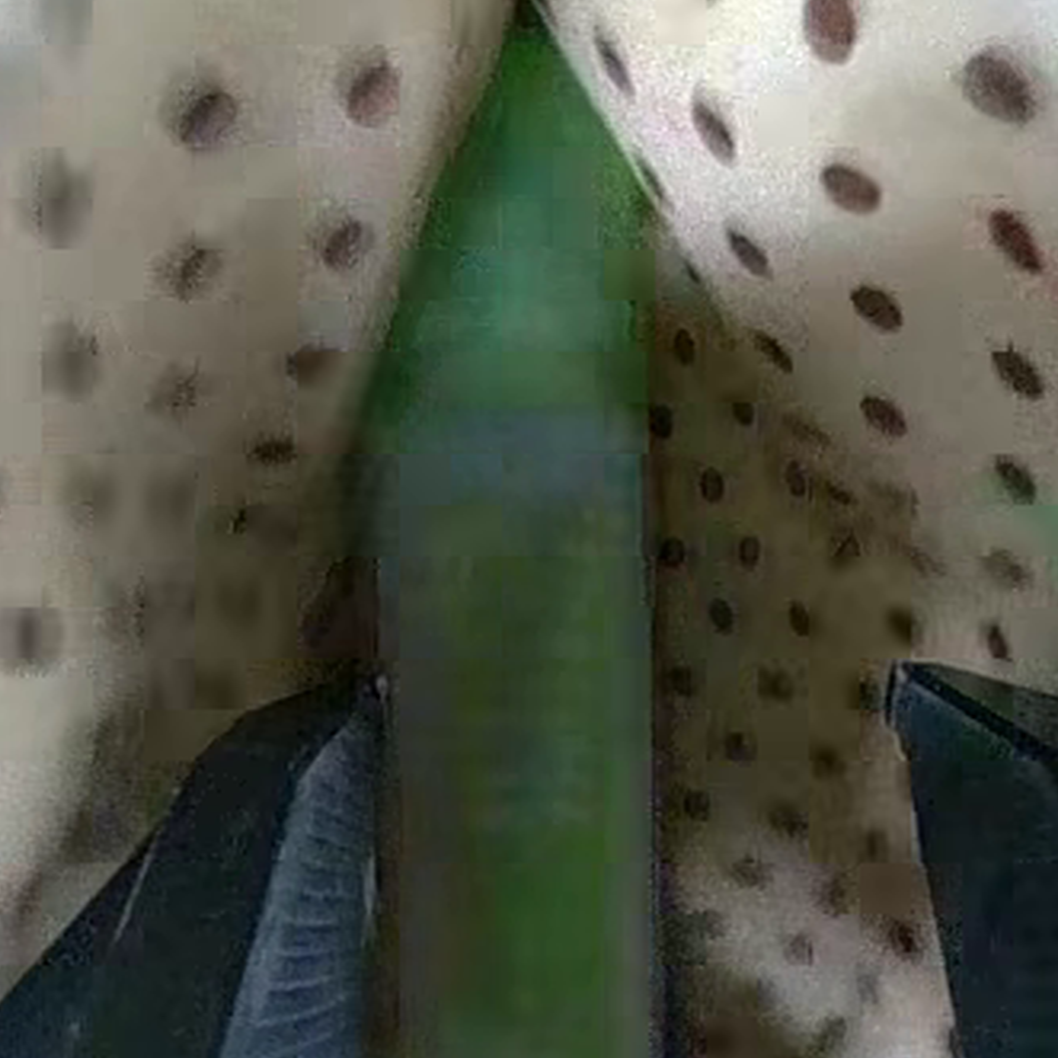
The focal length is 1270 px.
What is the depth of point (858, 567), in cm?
11.5
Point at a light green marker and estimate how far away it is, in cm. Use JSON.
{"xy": [519, 803], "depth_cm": 10.3}
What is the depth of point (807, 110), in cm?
7.7
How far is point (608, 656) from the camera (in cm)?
10.4
